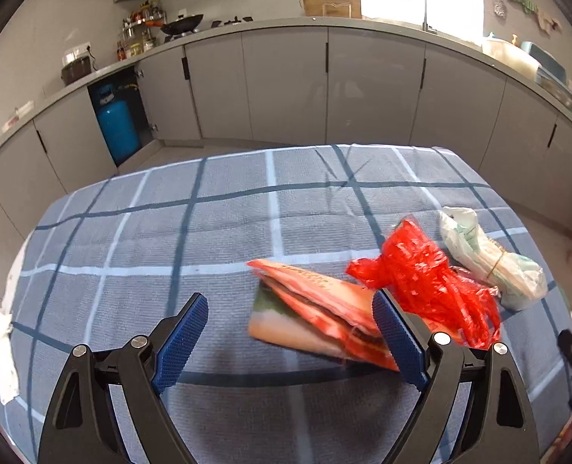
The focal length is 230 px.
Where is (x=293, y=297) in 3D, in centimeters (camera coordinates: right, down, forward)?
(0.5, 4.2, 14.5)

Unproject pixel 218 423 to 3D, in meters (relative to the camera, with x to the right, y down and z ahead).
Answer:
(-0.049, 0.138, 0.121)

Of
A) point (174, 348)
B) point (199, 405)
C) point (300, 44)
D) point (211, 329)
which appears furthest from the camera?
point (300, 44)

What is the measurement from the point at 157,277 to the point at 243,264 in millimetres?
93

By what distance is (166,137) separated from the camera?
1.471m

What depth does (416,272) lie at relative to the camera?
0.127 m

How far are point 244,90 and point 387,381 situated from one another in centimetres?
130.3

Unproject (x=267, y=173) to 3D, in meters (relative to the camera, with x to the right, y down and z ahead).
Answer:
(-0.025, -0.079, 0.307)

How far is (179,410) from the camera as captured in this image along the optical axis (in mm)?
126

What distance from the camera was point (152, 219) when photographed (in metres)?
0.268

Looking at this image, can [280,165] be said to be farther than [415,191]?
Yes

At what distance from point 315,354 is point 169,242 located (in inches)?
7.55

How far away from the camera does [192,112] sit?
1253 mm

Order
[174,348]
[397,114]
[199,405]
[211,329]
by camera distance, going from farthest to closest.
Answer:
[397,114] > [211,329] > [199,405] > [174,348]

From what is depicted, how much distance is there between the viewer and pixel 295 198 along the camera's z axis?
10.62 inches

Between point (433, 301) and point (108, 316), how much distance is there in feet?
0.931

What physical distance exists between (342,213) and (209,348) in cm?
18.8

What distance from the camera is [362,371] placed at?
0.473ft

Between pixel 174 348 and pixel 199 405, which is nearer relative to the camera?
pixel 174 348

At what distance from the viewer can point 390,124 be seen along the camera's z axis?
3.107 ft

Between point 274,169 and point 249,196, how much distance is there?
0.203 ft

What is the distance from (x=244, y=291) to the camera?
19.7cm

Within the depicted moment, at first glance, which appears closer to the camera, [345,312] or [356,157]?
[345,312]
